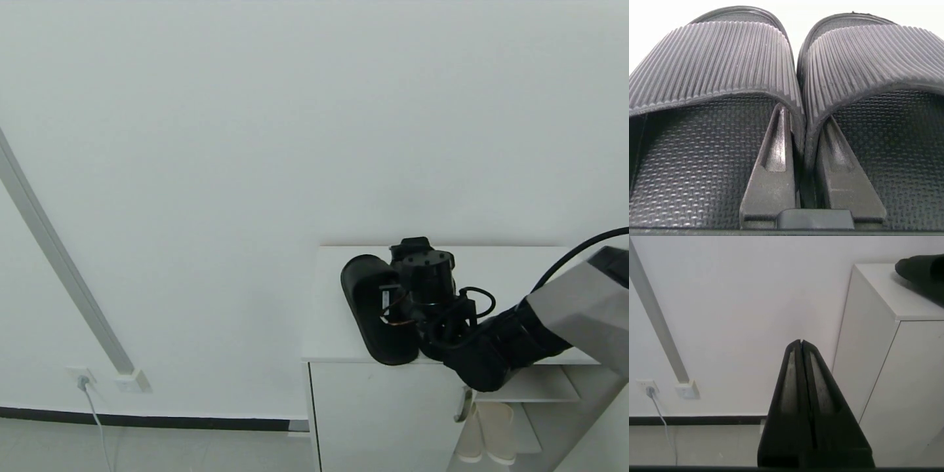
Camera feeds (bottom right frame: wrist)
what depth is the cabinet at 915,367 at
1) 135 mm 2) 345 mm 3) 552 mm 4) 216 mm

2)

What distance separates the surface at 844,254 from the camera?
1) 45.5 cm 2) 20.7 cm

1)

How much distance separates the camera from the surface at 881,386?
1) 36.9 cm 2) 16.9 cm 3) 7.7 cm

1)

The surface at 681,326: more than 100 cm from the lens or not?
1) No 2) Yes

1)

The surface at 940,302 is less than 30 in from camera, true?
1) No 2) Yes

2)

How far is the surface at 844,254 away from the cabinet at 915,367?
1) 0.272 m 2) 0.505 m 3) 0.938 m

1)

